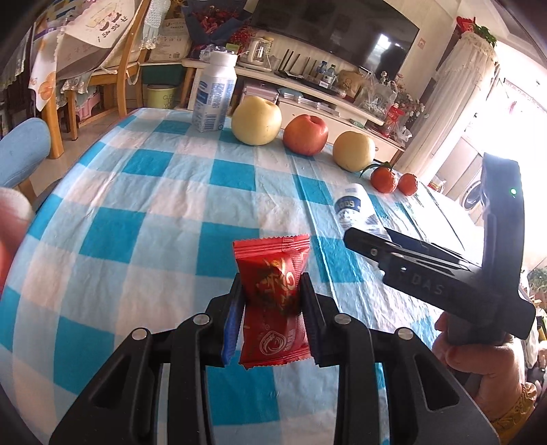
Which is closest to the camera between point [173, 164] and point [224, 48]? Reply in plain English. Between point [173, 164] and point [224, 48], the one that comes first in depth is point [173, 164].
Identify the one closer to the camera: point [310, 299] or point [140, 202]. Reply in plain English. Measured from the camera, the closer of point [310, 299] and point [140, 202] is point [310, 299].
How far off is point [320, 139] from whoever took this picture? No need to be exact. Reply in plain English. The image puts point [320, 139] at a depth of 32 centimetres.
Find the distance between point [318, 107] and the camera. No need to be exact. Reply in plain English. Point [318, 107] is at a depth of 124 centimetres.
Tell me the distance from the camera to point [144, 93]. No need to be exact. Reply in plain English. Relative to the camera, point [144, 93] sits at a depth of 103 centimetres.
